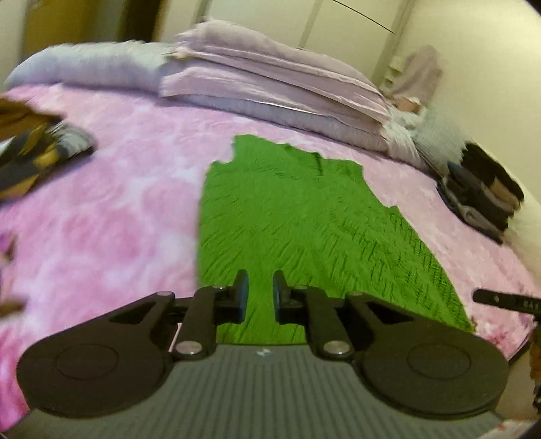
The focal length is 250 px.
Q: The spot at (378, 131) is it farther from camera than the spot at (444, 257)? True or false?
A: true
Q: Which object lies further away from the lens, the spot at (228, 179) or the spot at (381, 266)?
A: the spot at (228, 179)
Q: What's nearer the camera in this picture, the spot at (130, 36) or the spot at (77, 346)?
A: the spot at (77, 346)
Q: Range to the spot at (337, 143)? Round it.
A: 80 centimetres
